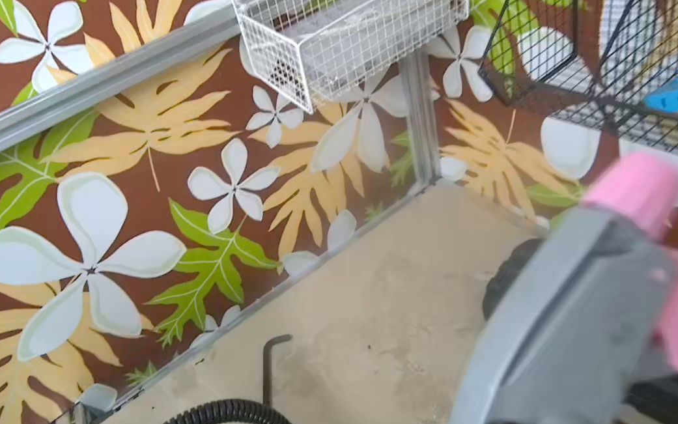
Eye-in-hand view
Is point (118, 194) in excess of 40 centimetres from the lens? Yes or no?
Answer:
yes
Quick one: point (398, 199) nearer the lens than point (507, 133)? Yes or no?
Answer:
no
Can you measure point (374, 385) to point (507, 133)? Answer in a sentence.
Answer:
My estimate is 40.9 centimetres.
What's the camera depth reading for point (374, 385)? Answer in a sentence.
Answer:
The depth is 58.3 centimetres.
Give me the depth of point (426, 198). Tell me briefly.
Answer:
Somewhere near 83.0 centimetres.
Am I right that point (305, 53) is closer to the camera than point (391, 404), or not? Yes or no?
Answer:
yes
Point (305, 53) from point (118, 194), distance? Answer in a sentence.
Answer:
I get 32.0 centimetres.
